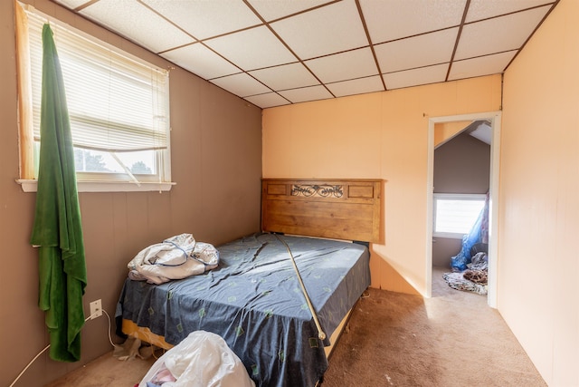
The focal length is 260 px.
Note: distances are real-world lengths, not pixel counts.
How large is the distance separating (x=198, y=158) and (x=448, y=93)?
2.67 metres

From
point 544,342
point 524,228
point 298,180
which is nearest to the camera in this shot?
point 544,342

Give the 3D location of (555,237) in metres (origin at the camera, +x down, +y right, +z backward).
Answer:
(0.26, 1.59, -1.54)

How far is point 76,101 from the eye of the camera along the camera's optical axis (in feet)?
5.42

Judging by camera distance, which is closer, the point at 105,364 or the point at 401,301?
the point at 105,364

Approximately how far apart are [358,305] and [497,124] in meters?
2.25

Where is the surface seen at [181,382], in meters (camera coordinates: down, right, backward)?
(0.84, -0.48, -1.15)

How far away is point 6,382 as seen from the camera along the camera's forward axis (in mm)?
1395

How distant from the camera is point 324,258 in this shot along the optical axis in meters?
2.39

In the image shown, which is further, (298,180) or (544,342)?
(298,180)

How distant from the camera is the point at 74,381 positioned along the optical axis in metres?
1.60

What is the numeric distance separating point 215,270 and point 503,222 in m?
2.62

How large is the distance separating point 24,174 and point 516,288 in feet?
11.5

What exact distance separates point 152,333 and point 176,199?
3.50 ft

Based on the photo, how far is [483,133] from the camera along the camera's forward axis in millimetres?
3613

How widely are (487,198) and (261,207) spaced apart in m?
3.34

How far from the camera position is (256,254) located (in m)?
2.49

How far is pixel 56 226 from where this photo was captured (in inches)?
57.7

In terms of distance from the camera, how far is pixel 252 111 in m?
3.46

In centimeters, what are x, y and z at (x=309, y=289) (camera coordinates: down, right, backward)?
(63, 13, -168)

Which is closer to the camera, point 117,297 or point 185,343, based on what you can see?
point 185,343

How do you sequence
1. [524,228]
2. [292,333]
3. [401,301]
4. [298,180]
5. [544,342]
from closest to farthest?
1. [292,333]
2. [544,342]
3. [524,228]
4. [401,301]
5. [298,180]

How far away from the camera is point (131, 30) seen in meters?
1.81
